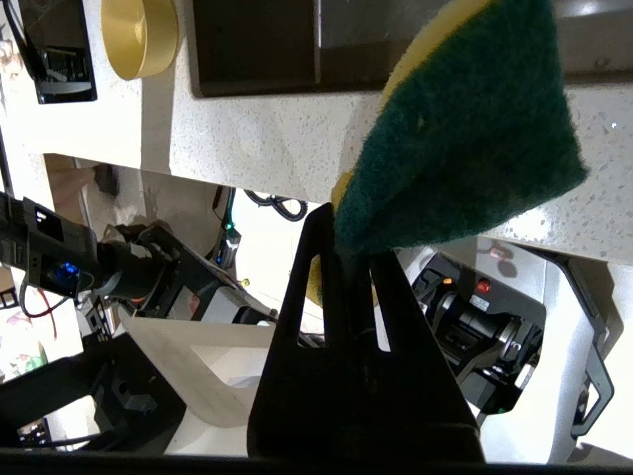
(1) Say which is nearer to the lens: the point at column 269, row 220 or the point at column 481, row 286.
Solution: the point at column 481, row 286
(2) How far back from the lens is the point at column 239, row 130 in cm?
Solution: 46.8 centimetres
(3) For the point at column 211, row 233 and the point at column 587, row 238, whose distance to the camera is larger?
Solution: the point at column 211, row 233
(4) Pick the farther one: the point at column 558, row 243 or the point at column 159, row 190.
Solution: the point at column 159, row 190
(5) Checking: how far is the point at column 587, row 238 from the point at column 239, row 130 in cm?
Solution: 34.6 centimetres
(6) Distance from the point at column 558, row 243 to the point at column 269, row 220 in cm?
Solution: 154.1 centimetres
